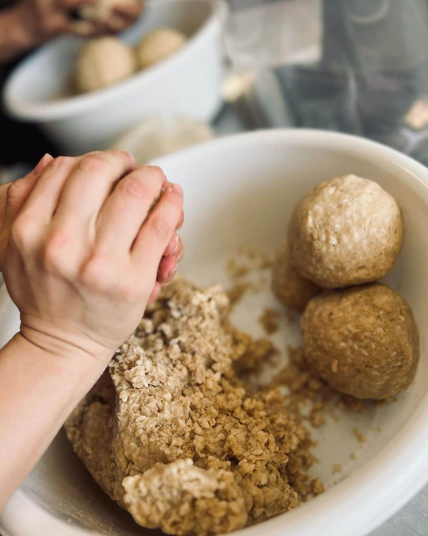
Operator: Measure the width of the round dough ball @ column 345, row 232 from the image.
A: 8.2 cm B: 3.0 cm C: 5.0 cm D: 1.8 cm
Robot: A
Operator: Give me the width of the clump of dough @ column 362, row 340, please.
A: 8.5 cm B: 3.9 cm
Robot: A
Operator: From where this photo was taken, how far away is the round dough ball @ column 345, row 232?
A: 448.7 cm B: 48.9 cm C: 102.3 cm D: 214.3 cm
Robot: B
